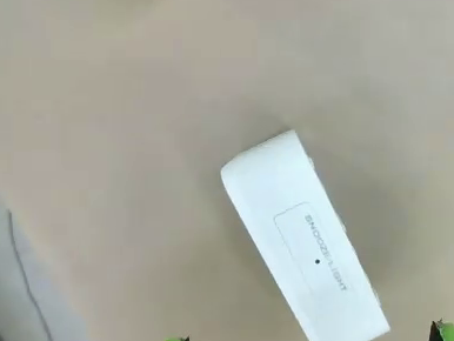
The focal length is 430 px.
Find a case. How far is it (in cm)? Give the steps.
Position in the image: (306, 241)
Edge pixels: (266, 266), (344, 227)
Span in pixels = sqrt((344 - 266)^2 + (266 - 227)^2) = 87 px
Physical span: about 4.8 cm
Distance from the camera = focal length * physical span / span in pixels = 430 * 4.8 / 87 = 23.7 cm
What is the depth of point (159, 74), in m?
0.28
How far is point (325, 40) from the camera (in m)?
0.27
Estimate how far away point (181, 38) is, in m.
0.28
